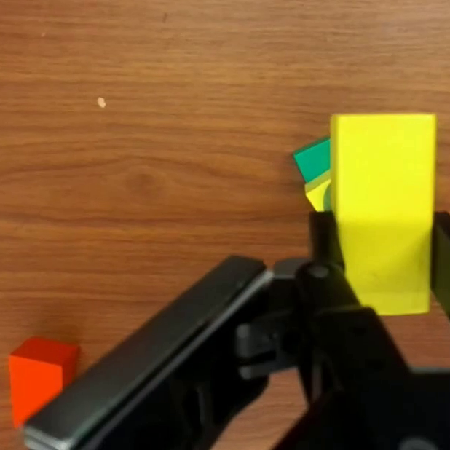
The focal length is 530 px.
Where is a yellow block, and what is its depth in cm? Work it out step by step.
Location: (383, 145)
Opposite edges: (334, 214), (432, 214)
Apparent size = 432 - 334 = 98 px
True size ≈ 3.0 cm
Distance = focal length · true size / apparent size = 530 · 3.0 / 98 = 16.2 cm
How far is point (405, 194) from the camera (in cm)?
16.1
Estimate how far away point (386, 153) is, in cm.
16.0
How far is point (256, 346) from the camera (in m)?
0.12
